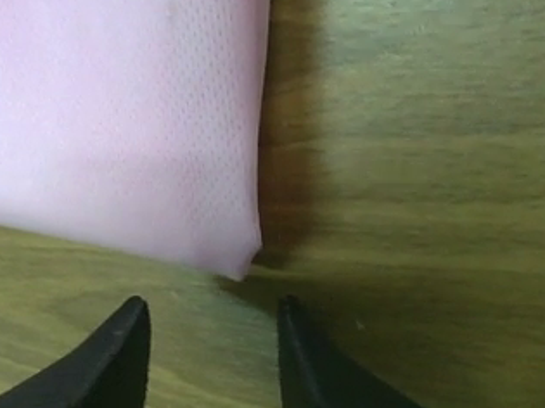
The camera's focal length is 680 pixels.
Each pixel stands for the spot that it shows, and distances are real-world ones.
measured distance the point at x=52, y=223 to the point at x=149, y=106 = 44 mm.
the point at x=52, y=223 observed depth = 164 mm.
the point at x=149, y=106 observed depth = 142 mm.
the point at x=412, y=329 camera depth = 138 mm.
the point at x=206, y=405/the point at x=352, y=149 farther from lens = The point at x=206, y=405.
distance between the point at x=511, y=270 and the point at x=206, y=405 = 85 mm.
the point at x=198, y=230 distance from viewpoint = 144 mm.
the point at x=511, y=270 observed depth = 126 mm.
